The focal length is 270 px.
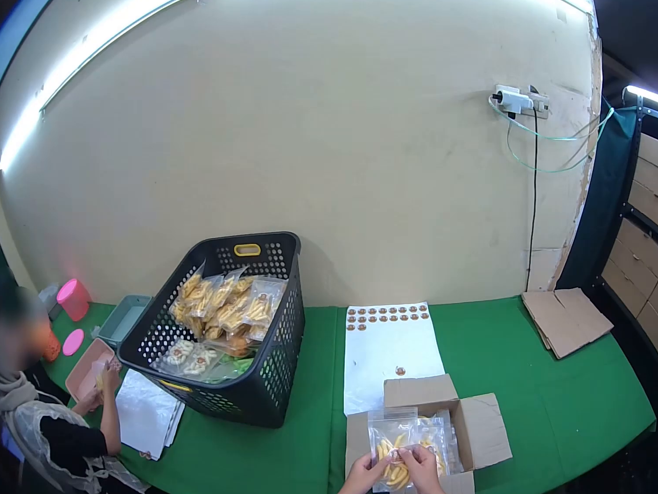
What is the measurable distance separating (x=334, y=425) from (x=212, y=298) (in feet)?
1.684

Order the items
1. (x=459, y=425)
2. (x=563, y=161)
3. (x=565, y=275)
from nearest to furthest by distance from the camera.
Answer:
(x=459, y=425) → (x=563, y=161) → (x=565, y=275)

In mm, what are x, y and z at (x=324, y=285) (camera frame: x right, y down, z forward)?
(-17, 141, 988)

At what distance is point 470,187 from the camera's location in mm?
735

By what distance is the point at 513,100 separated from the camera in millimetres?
521

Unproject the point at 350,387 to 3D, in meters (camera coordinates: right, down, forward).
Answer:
(0.058, 0.425, 0.733)

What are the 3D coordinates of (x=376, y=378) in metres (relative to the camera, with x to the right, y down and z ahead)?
(0.139, 0.403, 0.746)

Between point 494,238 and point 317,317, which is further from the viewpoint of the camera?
point 317,317

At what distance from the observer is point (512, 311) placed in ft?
2.840

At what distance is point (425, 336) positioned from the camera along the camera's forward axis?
0.860 metres

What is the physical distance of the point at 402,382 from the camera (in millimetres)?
645

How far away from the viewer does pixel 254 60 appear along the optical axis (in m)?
0.638

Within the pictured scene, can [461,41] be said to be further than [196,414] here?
No

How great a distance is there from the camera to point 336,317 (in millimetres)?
993

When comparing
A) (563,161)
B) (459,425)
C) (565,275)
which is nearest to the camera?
(459,425)

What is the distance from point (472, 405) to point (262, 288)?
26.38 inches

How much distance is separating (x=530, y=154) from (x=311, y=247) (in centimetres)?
78.7

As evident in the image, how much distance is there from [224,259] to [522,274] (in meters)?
1.173

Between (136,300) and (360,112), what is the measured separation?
4.649 feet

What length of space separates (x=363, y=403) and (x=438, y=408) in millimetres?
215

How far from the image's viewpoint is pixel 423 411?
0.579 m

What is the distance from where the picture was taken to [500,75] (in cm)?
52.5

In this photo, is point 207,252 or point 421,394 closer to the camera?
point 421,394
